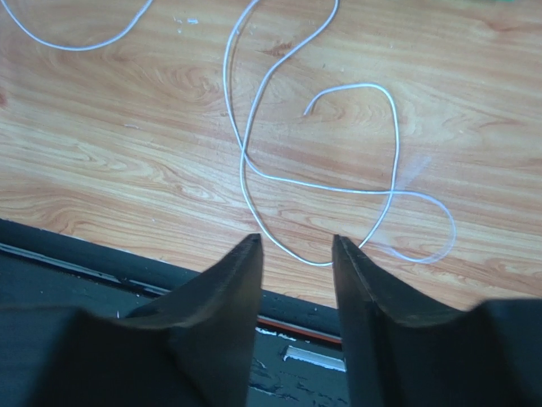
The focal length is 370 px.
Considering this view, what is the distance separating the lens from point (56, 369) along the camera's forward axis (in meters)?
0.033

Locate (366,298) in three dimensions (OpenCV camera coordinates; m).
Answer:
(0.022, 0.021, 0.081)

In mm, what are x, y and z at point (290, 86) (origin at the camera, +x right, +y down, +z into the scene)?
(16, -93, 289)

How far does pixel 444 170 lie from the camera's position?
0.909 ft

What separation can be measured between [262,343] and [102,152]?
0.228 meters

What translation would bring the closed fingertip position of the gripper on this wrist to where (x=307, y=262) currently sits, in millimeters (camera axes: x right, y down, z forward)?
(21, 35, 168)

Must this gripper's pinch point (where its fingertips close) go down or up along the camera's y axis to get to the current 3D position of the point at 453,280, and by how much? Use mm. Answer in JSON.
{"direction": "down", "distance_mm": 48}

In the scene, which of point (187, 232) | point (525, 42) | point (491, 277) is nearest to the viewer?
point (525, 42)

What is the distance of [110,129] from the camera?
13.05 inches

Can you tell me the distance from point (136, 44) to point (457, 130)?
0.269 m

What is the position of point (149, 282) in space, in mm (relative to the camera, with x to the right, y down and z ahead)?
(-116, 77, 362)

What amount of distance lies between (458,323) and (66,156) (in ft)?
1.233

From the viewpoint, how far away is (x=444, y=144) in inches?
10.74

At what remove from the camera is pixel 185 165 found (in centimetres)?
32.4

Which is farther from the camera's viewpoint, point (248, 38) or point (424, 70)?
point (248, 38)

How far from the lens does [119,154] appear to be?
335 mm

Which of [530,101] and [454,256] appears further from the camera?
[454,256]

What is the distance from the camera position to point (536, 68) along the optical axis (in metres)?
0.247

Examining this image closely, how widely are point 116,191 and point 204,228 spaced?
0.088 m

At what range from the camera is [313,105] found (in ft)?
0.948

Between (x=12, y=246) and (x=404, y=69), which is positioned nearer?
(x=404, y=69)

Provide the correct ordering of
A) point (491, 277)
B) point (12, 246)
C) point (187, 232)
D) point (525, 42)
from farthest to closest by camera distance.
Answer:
point (12, 246) → point (187, 232) → point (491, 277) → point (525, 42)

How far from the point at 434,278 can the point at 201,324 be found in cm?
28.1

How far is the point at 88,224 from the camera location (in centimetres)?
35.8

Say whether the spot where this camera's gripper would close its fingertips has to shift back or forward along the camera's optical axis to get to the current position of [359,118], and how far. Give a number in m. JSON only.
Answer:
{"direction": "forward", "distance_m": 0.134}

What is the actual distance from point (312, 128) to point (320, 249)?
0.103 m

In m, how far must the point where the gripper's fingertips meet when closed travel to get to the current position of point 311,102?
0.171
